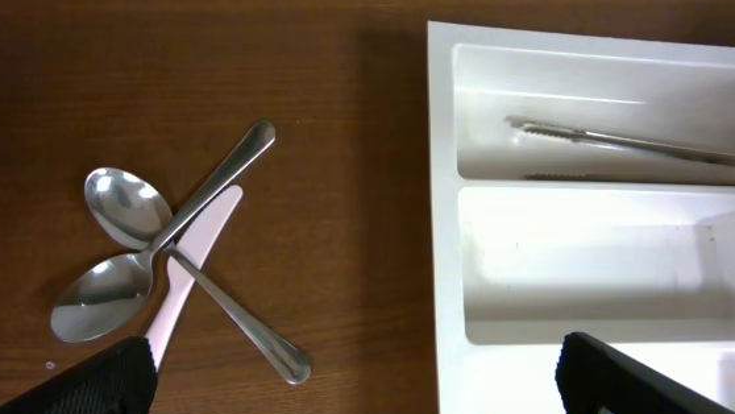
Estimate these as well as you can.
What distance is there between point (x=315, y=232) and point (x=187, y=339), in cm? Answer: 11.0 centimetres
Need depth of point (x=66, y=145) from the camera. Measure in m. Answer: 0.295 metres
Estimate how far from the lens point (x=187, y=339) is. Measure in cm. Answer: 27.8 centimetres
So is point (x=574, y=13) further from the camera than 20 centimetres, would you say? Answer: yes
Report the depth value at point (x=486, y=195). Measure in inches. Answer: 11.1 inches
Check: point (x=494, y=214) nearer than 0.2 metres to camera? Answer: no
